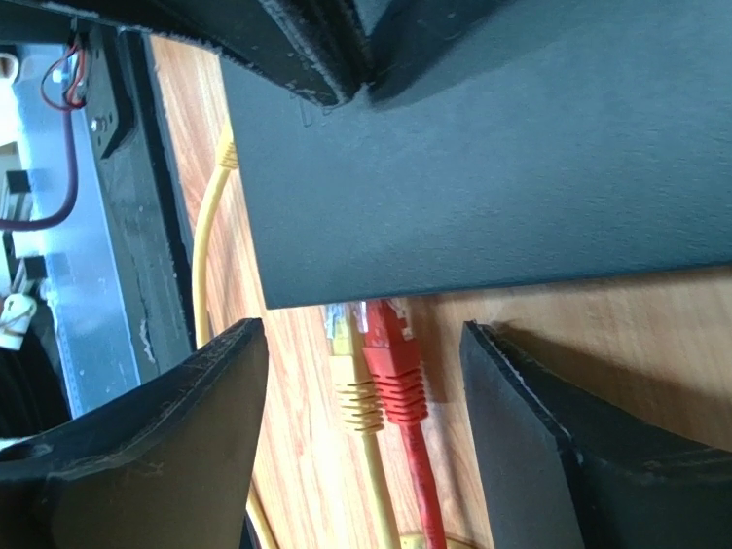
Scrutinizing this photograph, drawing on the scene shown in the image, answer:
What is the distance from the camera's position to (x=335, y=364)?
17.5 centimetres

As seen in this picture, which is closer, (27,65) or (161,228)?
(161,228)

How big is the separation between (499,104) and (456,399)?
8.8 centimetres

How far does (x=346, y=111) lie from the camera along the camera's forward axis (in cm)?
13.9

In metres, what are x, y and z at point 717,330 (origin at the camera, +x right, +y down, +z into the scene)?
(0.059, 0.009, 0.104)

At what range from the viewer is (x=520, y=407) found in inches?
3.86

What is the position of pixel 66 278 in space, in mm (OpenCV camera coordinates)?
(-309, 4, 648)

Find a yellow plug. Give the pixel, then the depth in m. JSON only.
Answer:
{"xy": [346, 341], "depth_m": 0.168}

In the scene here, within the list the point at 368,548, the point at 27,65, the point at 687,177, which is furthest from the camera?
the point at 27,65

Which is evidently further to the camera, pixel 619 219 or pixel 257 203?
pixel 257 203

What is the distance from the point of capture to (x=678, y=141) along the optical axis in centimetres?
7.9

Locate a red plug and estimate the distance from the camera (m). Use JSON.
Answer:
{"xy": [395, 360], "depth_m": 0.160}

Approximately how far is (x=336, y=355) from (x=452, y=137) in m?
0.080

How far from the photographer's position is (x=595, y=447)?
2.91 inches

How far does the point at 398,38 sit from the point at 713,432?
91 millimetres

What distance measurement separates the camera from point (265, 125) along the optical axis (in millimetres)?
173

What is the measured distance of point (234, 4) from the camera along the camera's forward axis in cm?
10.5

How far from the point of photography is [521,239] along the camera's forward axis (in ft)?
0.339

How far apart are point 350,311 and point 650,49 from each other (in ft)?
0.335
